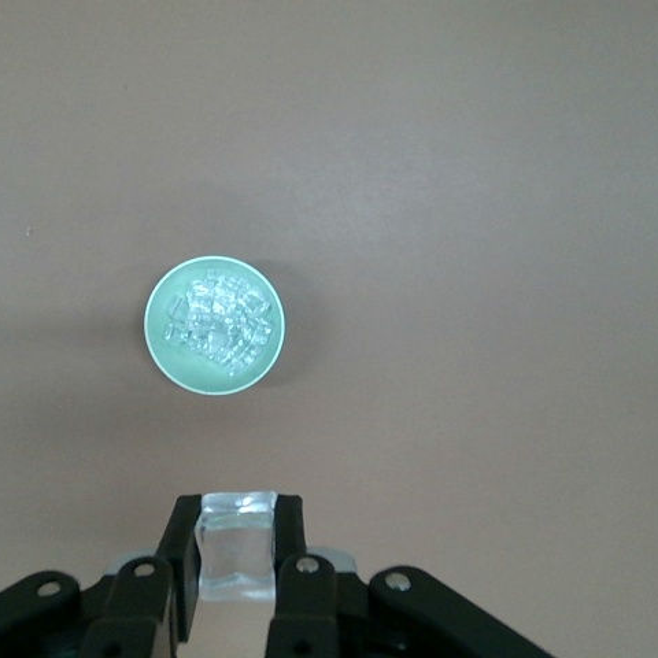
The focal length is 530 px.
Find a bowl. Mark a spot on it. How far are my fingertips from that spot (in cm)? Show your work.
Where the fingertips would meet: at (238, 524), depth ≈ 16.4 cm
Bowl: at (162, 359), depth ≈ 52.5 cm
Forward = object depth - fingertip depth = 52.5 - 16.4 = 36.1 cm
Right of the fingertips ≈ -9.8 cm
Down from the fingertips ≈ -3.1 cm
Straight-line distance = √(forward² + right² + down²) = √(36.1² + (-9.8)² + (-3.1)²) = 37.5 cm
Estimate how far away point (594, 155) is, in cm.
53.6
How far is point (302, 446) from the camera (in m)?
0.582
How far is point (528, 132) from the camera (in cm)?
53.3
